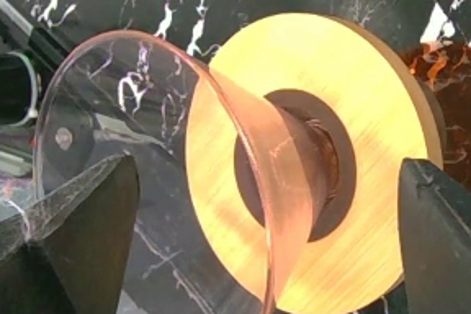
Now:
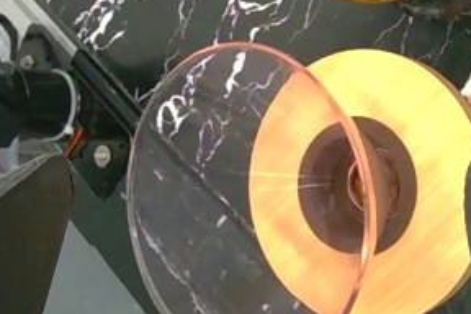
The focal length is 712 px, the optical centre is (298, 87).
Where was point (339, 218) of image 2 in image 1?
hidden
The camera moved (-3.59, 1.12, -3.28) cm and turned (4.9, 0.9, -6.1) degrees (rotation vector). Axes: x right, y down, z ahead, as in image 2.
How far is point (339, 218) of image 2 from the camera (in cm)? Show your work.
Match in image 1: hidden, so can't triangulate
Depth ≈ 31.9 cm
